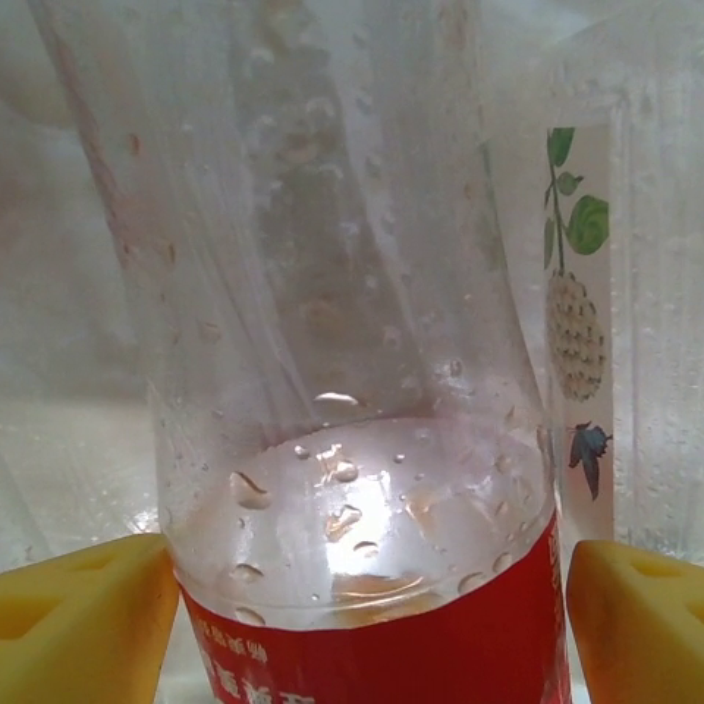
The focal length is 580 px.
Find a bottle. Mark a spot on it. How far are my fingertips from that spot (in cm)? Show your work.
Where the fingertips would meet: pixel (373, 567), depth ≈ 9.4 cm
Bottle: pixel (324, 575), depth ≈ 7.3 cm
Forward = object depth - fingertip depth = 7.3 - 9.4 = -2.1 cm
Right of the fingertips ≈ -0.6 cm
Down from the fingertips ≈ -0.6 cm
Straight-line distance = √(forward² + right² + down²) = √((-2.1)² + (-0.6)² + (-0.6)²) = 2.3 cm
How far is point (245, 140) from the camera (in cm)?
11.0
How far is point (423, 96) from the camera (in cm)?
11.2
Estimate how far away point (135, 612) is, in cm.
7.9
